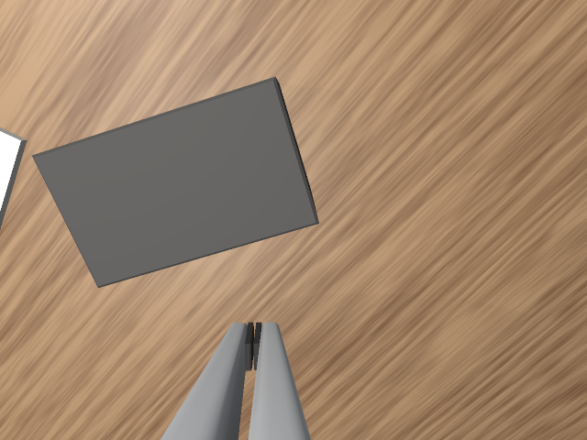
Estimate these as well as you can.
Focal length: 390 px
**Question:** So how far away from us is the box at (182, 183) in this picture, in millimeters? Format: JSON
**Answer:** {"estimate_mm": 106}

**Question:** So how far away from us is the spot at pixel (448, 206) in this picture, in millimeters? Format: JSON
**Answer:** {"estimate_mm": 156}

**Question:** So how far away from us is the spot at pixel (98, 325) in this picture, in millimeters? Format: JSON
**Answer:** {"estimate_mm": 170}

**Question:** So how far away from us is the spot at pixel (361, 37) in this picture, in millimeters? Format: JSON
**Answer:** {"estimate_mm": 138}

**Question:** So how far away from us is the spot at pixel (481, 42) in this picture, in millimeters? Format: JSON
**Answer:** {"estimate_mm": 139}

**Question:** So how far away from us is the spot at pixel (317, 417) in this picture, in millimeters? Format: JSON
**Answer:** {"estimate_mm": 186}

